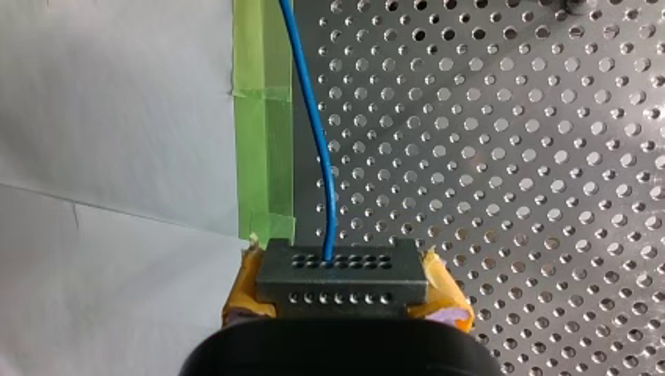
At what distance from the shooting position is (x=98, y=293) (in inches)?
18.61

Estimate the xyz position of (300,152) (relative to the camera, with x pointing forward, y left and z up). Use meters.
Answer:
(0.372, 0.027, 0.038)

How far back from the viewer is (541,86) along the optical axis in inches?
12.37

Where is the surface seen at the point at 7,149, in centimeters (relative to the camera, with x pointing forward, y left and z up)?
(47.5, 32.9, 5.2)

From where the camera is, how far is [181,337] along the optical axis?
0.450 m

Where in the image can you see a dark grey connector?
[342, 274]

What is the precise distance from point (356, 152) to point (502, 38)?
127 millimetres

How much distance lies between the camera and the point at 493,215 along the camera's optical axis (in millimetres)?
340

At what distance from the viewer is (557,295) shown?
1.106 feet

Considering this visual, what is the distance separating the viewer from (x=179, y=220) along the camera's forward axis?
420mm

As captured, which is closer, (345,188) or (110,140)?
(345,188)

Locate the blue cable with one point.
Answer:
(314,124)

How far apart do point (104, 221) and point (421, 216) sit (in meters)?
0.298

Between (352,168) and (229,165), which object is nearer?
(352,168)

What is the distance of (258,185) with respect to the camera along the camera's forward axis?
388mm

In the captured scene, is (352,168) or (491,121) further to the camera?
(352,168)

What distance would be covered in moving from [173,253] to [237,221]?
0.076 metres

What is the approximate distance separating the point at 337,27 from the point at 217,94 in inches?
4.44

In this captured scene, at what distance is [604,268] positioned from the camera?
0.325 metres
